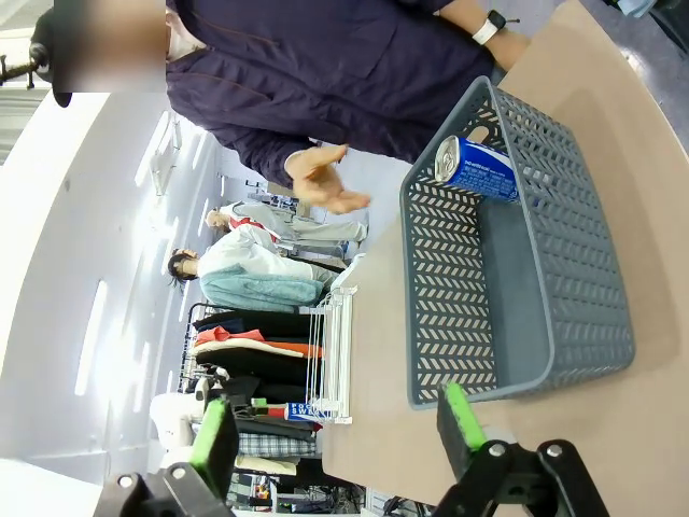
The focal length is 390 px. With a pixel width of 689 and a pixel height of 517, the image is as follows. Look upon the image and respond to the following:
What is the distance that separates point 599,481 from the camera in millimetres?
302

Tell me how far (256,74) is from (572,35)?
0.529m

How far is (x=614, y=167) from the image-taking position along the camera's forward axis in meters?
0.367

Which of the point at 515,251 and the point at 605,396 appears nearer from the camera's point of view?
the point at 605,396

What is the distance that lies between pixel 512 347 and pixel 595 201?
0.220 metres

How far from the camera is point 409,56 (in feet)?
1.919

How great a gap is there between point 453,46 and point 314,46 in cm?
23.8

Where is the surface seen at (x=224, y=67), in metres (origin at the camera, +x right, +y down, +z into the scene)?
(-0.205, -0.364, 0.620)

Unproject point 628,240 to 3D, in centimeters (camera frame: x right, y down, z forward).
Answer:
(30.9, -3.2, 33.9)

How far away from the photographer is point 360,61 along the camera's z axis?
593mm

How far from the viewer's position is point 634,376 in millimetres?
298

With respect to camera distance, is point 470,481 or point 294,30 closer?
point 470,481

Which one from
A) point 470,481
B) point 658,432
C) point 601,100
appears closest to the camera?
point 470,481

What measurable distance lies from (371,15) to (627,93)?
0.408 meters

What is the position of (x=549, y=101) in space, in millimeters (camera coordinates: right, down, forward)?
(330, -264, 515)

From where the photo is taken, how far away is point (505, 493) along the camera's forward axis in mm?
86

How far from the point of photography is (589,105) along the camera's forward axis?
41.3 cm

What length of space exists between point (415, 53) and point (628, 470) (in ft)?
2.152

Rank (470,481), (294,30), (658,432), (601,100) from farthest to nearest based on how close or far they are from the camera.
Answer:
(294,30)
(601,100)
(658,432)
(470,481)

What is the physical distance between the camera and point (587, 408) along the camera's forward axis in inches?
14.18

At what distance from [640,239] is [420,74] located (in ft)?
1.483

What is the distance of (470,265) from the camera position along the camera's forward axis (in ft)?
1.841

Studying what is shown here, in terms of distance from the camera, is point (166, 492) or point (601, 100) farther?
point (601, 100)
